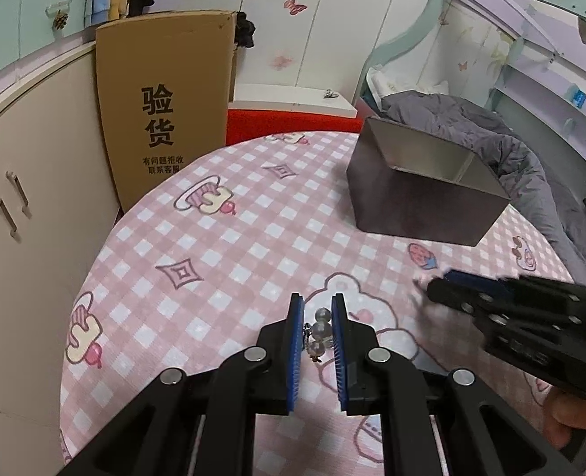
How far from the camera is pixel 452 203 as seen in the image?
0.197 meters

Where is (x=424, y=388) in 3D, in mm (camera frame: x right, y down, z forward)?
(35, 42, 61)

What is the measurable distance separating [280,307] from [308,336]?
0.052 meters

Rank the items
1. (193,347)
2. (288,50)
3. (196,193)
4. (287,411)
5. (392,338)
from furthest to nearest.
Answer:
(288,50), (196,193), (392,338), (193,347), (287,411)

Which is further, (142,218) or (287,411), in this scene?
(142,218)

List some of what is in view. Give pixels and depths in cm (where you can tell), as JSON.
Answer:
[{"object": "beaded chain", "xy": [319, 331]}, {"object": "pink checked tablecloth", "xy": [236, 244], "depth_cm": 19.8}, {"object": "metal tin", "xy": [422, 195], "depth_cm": 19.1}]

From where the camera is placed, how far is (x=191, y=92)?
2.354ft

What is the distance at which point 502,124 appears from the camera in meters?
1.190

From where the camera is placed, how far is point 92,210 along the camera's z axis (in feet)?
2.439

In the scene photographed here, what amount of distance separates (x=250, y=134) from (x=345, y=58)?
2.420ft

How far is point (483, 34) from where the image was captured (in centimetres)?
114.3

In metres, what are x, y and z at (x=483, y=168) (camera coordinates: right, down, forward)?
(0.205, -0.076, 0.240)

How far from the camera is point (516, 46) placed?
114.8cm

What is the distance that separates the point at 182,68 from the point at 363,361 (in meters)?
0.856

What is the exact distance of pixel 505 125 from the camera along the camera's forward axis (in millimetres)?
1205

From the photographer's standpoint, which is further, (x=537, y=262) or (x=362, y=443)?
(x=537, y=262)

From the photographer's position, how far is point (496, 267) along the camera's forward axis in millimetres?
228

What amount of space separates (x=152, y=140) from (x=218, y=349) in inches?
34.56
